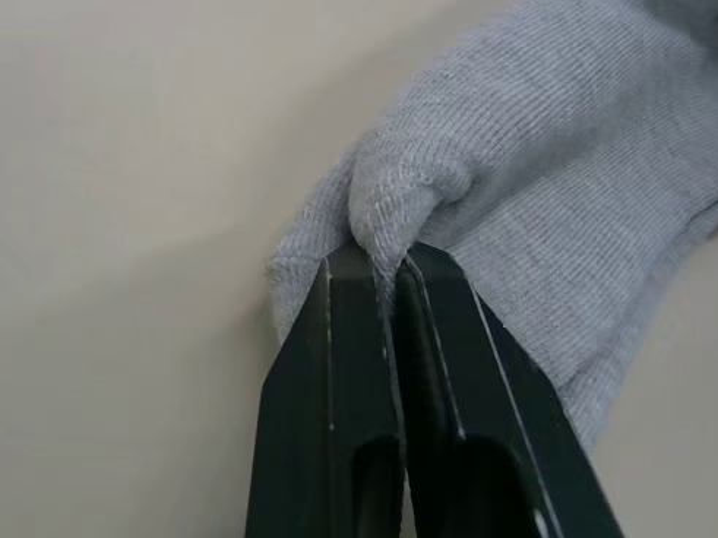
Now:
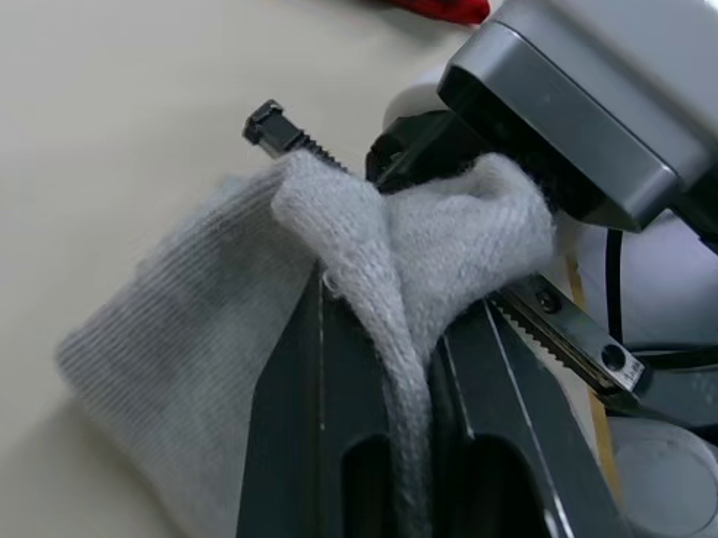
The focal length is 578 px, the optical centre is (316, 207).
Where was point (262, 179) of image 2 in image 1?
moved
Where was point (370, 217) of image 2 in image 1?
moved
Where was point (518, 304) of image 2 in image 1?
on the gripper
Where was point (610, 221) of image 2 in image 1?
moved
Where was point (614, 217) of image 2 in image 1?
moved
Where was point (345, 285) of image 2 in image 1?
moved
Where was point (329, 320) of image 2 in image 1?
on the gripper
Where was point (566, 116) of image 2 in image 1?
out of view
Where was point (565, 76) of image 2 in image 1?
out of view
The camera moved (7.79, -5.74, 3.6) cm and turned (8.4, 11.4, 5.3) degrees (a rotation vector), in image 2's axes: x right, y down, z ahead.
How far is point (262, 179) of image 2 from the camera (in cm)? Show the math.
Match in image 1: it moved, so can't triangulate
Depth by eye: about 9.4 cm
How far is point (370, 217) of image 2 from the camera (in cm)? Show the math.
Match in image 1: it moved, so can't triangulate
Depth by eye: about 7.5 cm
